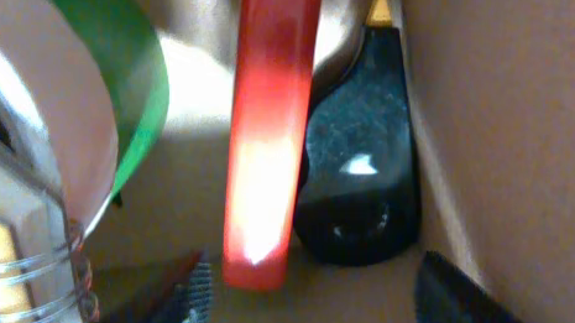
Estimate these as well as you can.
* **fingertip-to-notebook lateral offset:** 49 millimetres to the left
